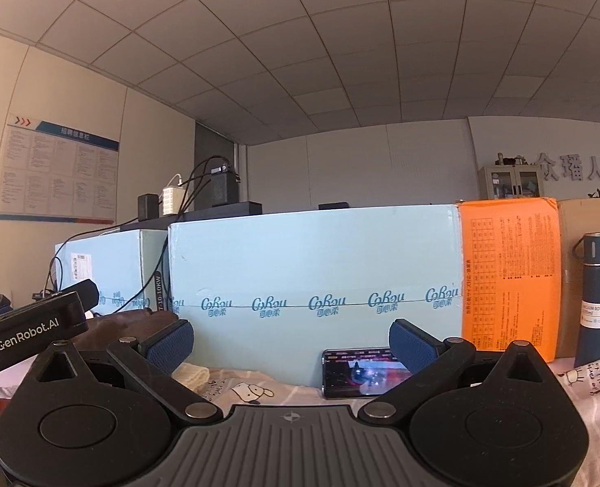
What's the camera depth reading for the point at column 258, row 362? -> About 0.44 m from the camera.
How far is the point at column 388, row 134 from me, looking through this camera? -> Roughly 3.85 m.
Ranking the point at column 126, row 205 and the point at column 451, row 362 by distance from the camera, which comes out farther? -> The point at column 126, row 205 sits farther back.
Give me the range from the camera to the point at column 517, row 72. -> The depth is 2.17 m.
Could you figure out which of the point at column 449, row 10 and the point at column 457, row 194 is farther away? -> The point at column 457, row 194 is more distant.
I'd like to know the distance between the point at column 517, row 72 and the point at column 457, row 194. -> approx 1.78 m
